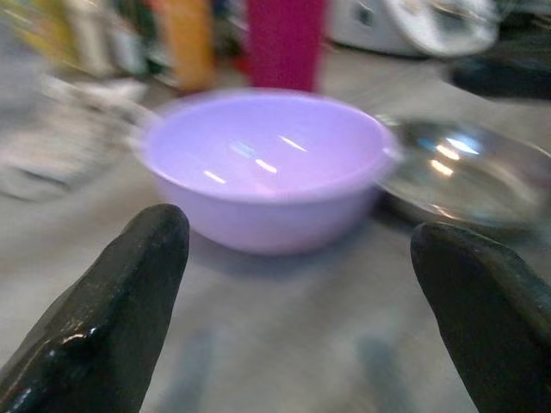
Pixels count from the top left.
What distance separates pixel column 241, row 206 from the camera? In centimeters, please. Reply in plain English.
Pixel column 241, row 206 lies at roughly 15.4 cm from the camera.

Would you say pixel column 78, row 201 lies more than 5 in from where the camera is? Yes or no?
Yes

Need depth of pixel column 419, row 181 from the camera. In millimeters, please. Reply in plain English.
From the viewpoint of this photo, pixel column 419, row 181 is 283 mm away.

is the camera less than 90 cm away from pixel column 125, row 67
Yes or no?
Yes

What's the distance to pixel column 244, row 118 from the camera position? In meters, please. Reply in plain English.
From the viewpoint of this photo, pixel column 244, row 118 is 0.259 m away.

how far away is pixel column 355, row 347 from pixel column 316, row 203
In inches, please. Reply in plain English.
In the real scene, pixel column 316, row 203 and pixel column 355, row 347 are separated by 2.7 in, point to point.

